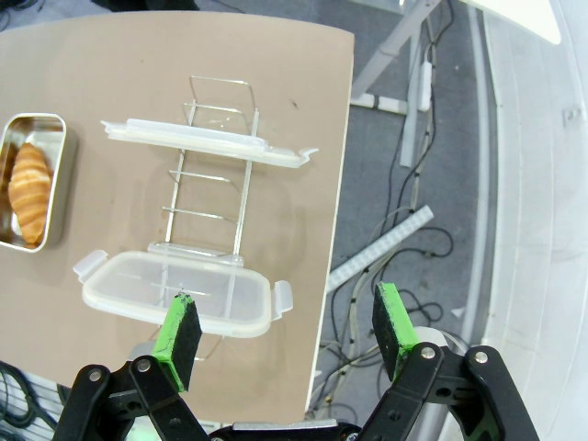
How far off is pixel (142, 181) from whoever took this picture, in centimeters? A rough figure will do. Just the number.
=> 42
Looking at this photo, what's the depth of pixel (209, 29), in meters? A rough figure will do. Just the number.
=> 0.44
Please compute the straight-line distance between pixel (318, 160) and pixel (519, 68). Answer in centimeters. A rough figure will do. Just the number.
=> 139
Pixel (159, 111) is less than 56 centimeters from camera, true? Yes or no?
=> yes
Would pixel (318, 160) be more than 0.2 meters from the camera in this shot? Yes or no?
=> yes
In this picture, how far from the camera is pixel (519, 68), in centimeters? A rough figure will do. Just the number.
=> 117
